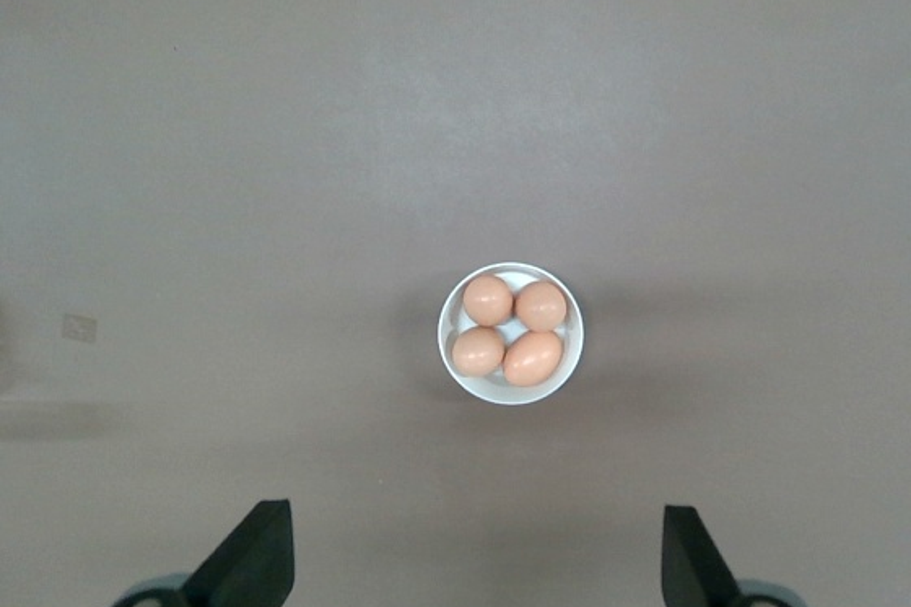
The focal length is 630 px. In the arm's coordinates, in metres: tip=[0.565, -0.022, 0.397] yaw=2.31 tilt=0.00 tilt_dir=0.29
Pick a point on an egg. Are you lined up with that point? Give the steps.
Egg: pixel (532, 358)
Spot straight below the gripper: (507, 311)
Error right in the picture ~ 0.020 m
Error up in the picture ~ -0.039 m
Picture right, in the arm's axes = (cos(yaw), sin(yaw)) = (cos(2.31), sin(2.31)) = (-0.674, 0.739)
Picture up, in the arm's axes = (-sin(yaw), cos(yaw)) = (-0.739, -0.674)
Move = error right * picture right + error up * picture up = 0.020 * (-0.674, 0.739) + (-0.039) * (-0.739, -0.674) = (0.015, 0.041) m
New position = tip + move = (0.565, -0.022) + (0.015, 0.041) = (0.580, 0.019) m
Distance to move = sqrt(0.015**2 + 0.041**2) = 0.044 m
Lined up (within 0.02 m)? 0.044 >= 0.02, so no
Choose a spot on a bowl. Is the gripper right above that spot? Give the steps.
Bowl: pixel (490, 388)
Spot straight below the gripper: (507, 311)
Error right in the picture ~ -0.015 m
Error up in the picture ~ -0.066 m
Picture right, in the arm's axes = (cos(yaw), sin(yaw)) = (cos(2.31), sin(2.31)) = (-0.674, 0.739)
Picture up, in the arm's axes = (-sin(yaw), cos(yaw)) = (-0.739, -0.674)
Move = error right * picture right + error up * picture up = -0.015 * (-0.674, 0.739) + (-0.066) * (-0.739, -0.674) = (0.059, 0.033) m
New position = tip + move = (0.565, -0.022) + (0.059, 0.033) = (0.624, 0.011) m
Distance to move = sqrt(0.059**2 + 0.033**2) = 0.068 m
Lined up (within 0.02 m)? 0.068 >= 0.02, so no
